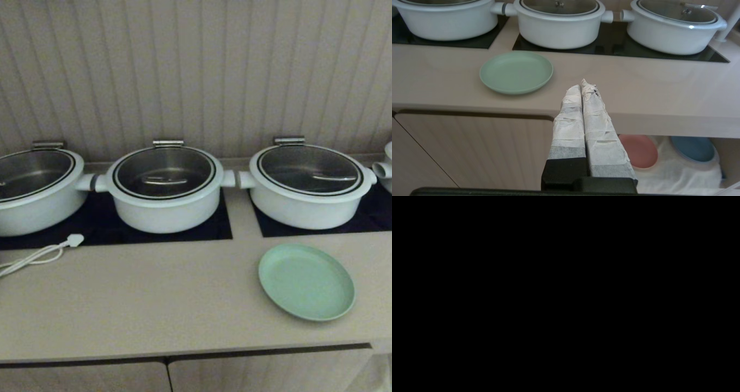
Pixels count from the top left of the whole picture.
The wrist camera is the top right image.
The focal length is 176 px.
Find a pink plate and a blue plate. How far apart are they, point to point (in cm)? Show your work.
Pink plate: at (639, 151), depth ≈ 81.9 cm
Blue plate: at (692, 148), depth ≈ 83.8 cm
Offset across the image ≈ 26.8 cm
Depth offset = 83.8 − 81.9 = 1.9 cm
Distance = √(offset across the image² + depth offset²) = √(26.8² + 1.9²) = 26.9 cm
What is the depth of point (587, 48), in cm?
64.0
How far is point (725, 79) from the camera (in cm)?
56.1
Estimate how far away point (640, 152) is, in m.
0.815
